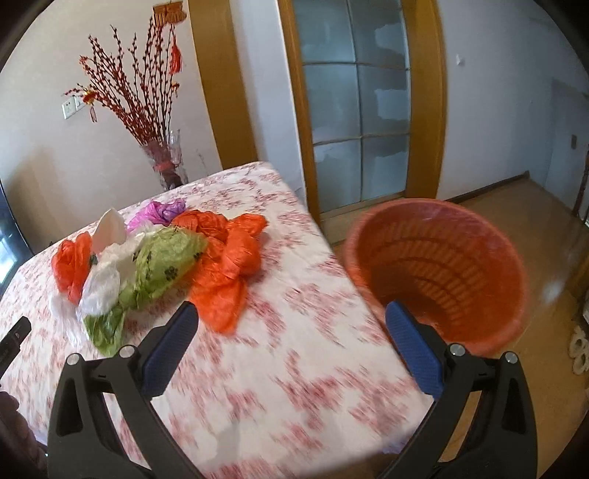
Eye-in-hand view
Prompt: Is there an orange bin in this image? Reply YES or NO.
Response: YES

